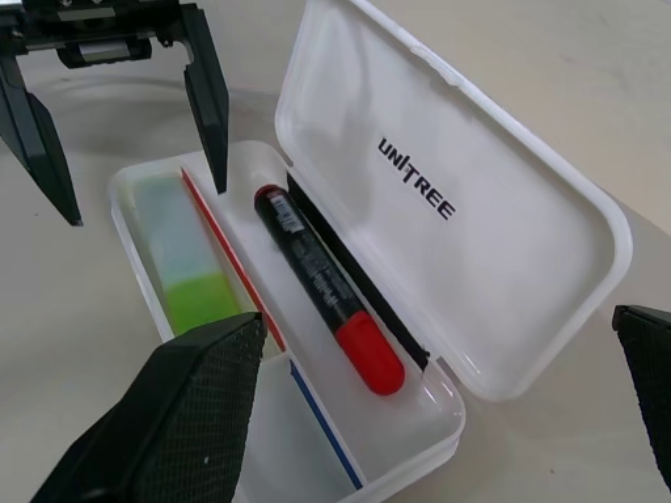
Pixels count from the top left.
Would the red marker at pixel (366, 347) go between two walls 3.5 cm apart? True or false? true
Distance of the red marker at pixel (366, 347) from the lens? approximately 20.3 cm
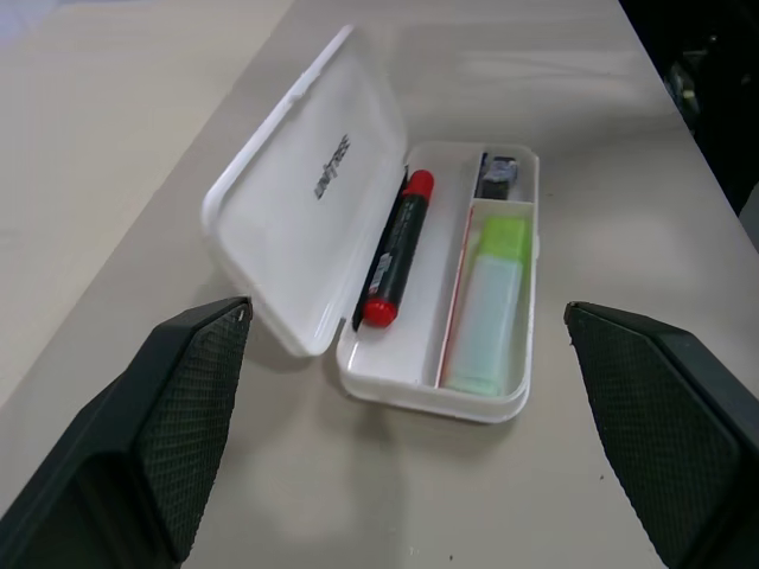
Would the green cap at pixel (504, 237) go between two walls 4 cm apart? True or false? true
Distance of the green cap at pixel (504, 237) from the lens? approximately 25.5 cm
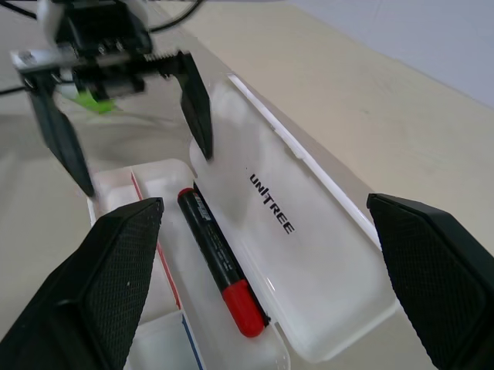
Distance of the red marker at pixel (234, 287) from the lens? approximately 19.9 cm
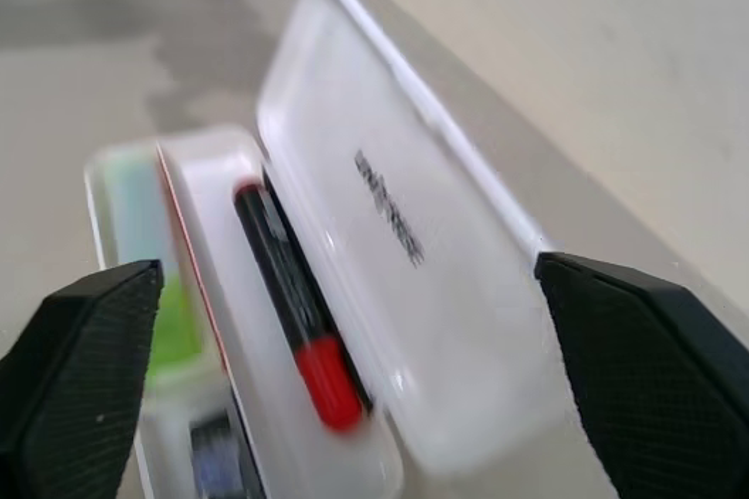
Distance of the red marker at pixel (317, 345) from the lens? approximately 21.3 cm
